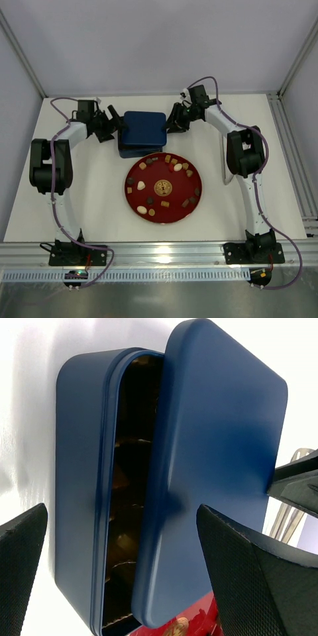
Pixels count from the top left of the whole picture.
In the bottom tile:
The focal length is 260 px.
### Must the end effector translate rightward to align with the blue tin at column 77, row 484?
No.

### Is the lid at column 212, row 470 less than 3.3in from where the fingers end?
Yes.

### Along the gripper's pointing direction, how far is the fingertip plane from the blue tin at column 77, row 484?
0.011m.

